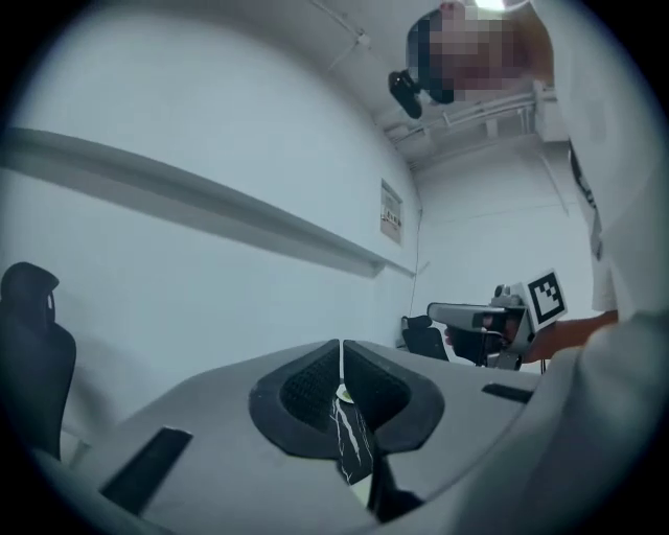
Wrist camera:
Query: Which is closer: the spot at [467, 253], the spot at [299, 179]?
Result: I'd say the spot at [299, 179].
Query: What's the depth of the spot at [217, 261] in this frame in m? No need to be exact.
Result: Around 0.6m.
Query: How much extra distance from the camera does the spot at [378, 123] have compared with the spot at [264, 150] in m? No need to be exact.
Result: Depth difference is 0.8m.
Query: The spot at [383, 301] or the spot at [398, 186]: which one is nearer the camera?
Result: Looks like the spot at [383, 301].
